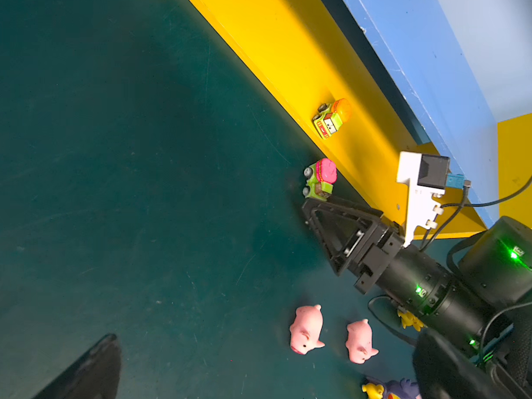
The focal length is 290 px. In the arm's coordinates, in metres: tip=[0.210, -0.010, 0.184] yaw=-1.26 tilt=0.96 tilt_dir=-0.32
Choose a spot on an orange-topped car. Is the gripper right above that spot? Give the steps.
Orange-topped car: at (331, 118)
Going straight down, the gripper lands at: (123, 291)
Gap right in the picture ≈ 0.209 m
Gap up in the picture ≈ 0.177 m
Picture right, in the arm's axes = (cos(yaw), sin(yaw)) = (cos(-1.26), sin(-1.26)) = (0.306, -0.952)
Picture up, in the arm's axes = (-sin(yaw), cos(yaw)) = (0.952, 0.306)
Move = gap right * picture right + gap up * picture up = 0.209 * (0.306, -0.952) + 0.177 * (0.952, 0.306) = (0.232, -0.145) m
New position = tip + move = (0.210, -0.010) + (0.232, -0.145) = (0.442, -0.155) m
Length of the move = sqrt(0.232^2 + (-0.145)^2) = 0.274 m
Lined up (within 0.02 m)? 0.274 >= 0.02, so no
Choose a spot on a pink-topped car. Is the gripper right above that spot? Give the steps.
Pink-topped car: at (320, 179)
Going straight down, the gripper lands at: (123, 291)
Gap right in the picture ≈ 0.195 m
Gap up in the picture ≈ 0.104 m
Picture right, in the arm's axes = (cos(yaw), sin(yaw)) = (cos(-1.26), sin(-1.26)) = (0.306, -0.952)
Picture up, in the arm's axes = (-sin(yaw), cos(yaw)) = (0.952, 0.306)
Move = gap right * picture right + gap up * picture up = 0.195 * (0.306, -0.952) + 0.104 * (0.952, 0.306) = (0.159, -0.154) m
New position = tip + move = (0.210, -0.010) + (0.159, -0.154) = (0.369, -0.164) m
Length of the move = sqrt(0.159^2 + (-0.154)^2) = 0.221 m
Lined up (within 0.02 m)? 0.221 >= 0.02, so no
